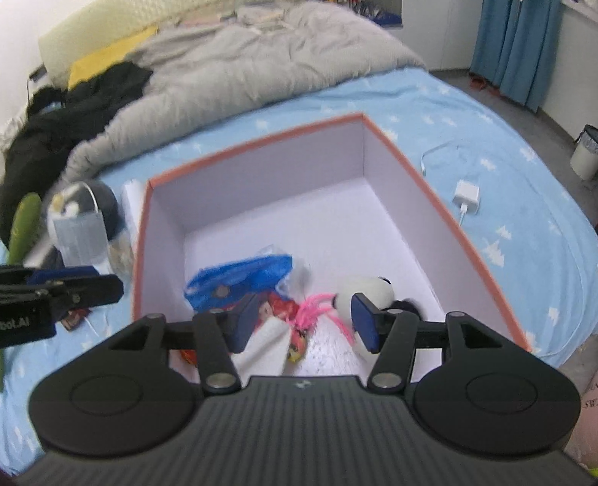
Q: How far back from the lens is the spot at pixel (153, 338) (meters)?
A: That's 0.072 m.
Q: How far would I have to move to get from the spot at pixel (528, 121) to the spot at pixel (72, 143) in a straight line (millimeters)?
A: Roughly 2334 mm in a straight line.
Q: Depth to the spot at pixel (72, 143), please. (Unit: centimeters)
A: I'd say 48.9 cm.
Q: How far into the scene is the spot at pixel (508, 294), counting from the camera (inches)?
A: Maybe 11.2 in.
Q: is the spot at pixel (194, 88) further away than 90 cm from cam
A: no
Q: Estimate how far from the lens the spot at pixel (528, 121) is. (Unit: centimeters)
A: 130.3 cm, roughly.
